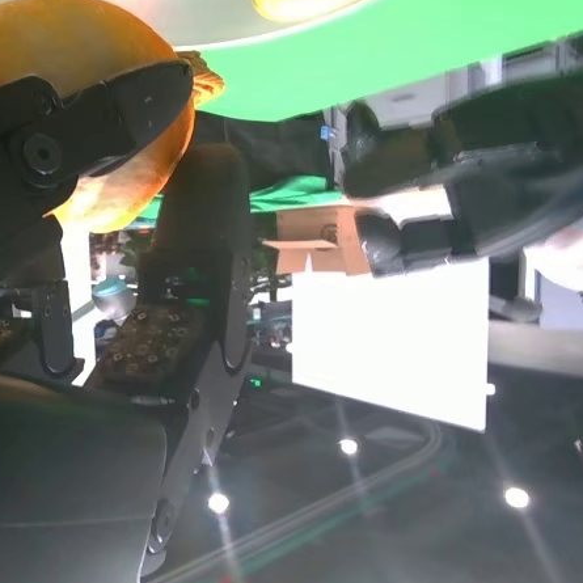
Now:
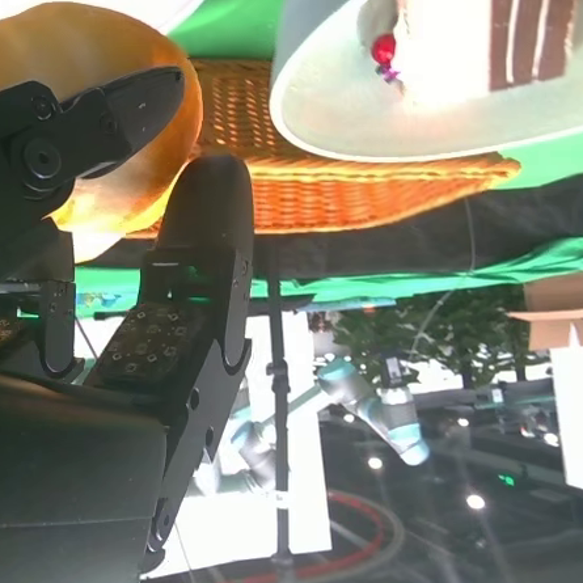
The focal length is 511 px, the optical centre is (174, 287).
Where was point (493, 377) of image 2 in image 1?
[252, 298]
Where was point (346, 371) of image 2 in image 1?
[119, 288]
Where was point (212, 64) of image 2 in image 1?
out of view
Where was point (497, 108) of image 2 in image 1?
[179, 2]
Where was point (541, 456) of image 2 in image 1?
[281, 362]
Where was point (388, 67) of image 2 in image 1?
out of view
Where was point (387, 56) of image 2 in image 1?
out of view
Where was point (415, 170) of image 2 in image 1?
hidden
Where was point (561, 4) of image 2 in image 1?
out of view
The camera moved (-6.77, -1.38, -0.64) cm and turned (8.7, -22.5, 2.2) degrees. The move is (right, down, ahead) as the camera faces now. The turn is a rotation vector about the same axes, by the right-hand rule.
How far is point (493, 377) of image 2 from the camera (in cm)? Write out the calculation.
In image 1: (252, 298)
Lens distortion: small
Corrected for the turn = (252, 298) rotated by (-8.7, 22.5, -2.2) degrees = (489, 378)
Shift in x = 489 - 493 = -4 px, too small to triangulate
Depth ~ 388.5 cm
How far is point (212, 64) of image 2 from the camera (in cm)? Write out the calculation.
In image 1: out of view, so can't triangulate
Depth ~ 32.5 cm
